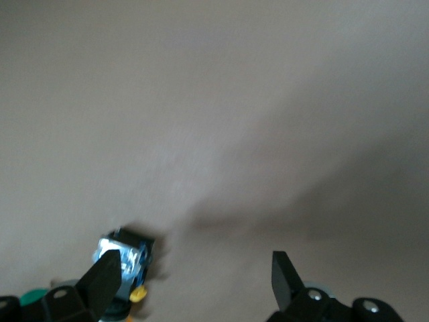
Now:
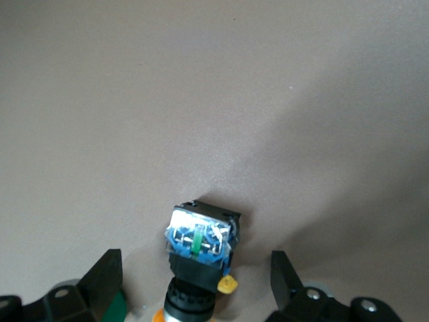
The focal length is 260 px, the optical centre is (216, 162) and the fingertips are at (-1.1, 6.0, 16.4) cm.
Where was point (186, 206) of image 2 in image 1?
[110, 235]
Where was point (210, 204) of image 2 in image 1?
[130, 232]
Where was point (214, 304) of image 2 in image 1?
[129, 308]
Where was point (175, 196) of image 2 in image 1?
[106, 222]
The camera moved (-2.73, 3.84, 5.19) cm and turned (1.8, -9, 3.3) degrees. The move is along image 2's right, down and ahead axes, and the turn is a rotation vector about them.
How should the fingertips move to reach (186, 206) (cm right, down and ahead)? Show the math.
In image 1: (110, 235)
Lens distortion: small
Corrected for the turn = (110, 235) rotated by (-1.8, 9, -3.3) degrees = (159, 245)
Disparity in y = 245 − 206 = 39 px
Pixels from centre = 245 − 162 = 83 px
Depth = (focal length × move down − pixels from centre × move ahead) ÷ disparity = (260 × 3.84 − 83 × 5.19) ÷ 39 = (998.4 − 430.77) ÷ 39 = 567.63 ÷ 39 = 14.6 cm
Right of the camera = (x − centre x) × depth ÷ focal length = (186 − 216) × 14.6 ÷ 260 = -1.7 cm
Down from the camera = (y − centre y) × depth ÷ focal length = (206 − 162) × 14.6 ÷ 260 = 2.5 cm
From the fingertips = (right, down, depth) − fingertips = (-1.7, 2.5, 14.6) − (-1.1, 6.0, 16.4) = (-0.6, -3.5, -1.8) cm
Between the fingers? no
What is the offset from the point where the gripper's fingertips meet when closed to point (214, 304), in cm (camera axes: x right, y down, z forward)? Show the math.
In image 1: (129, 308)
Lens distortion: small
Corrected for the turn = (129, 308) rotated by (-1.8, 9, -3.3) degrees = (180, 317)
Disparity in x = 180 − 214 = -34 px
Pixels from centre = 180 − 216 = -36 px
Depth = (focal length × move right − pixels from centre × move ahead) ÷ disparity = (260 × (-2.73) − (-36) × 5.19) ÷ (-34) = (-709.8 − (-186.84)) ÷ (-34) = -522.96 ÷ (-34) = 15.4 cm
Right of the camera = (x − centre x) × depth ÷ focal length = (214 − 216) × 15.4 ÷ 260 = -0.1 cm
Down from the camera = (y − centre y) × depth ÷ focal length = (304 − 162) × 15.4 ÷ 260 = 8.4 cm
From the fingertips = (right, down, depth) − fingertips = (-0.1, 8.4, 15.4) − (-1.1, 6.0, 16.4) = (1.0, 2.4, -1.0) cm
Between the fingers? no
